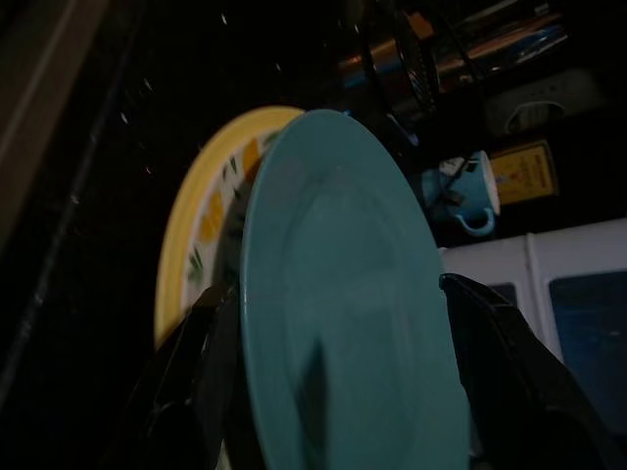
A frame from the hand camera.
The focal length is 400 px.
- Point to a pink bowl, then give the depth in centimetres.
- no pink bowl in view
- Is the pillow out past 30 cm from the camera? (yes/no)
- pillow not visible
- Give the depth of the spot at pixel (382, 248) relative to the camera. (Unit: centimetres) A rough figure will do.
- 23 cm
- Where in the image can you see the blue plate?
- (343, 294)
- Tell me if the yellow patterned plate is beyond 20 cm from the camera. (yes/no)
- no
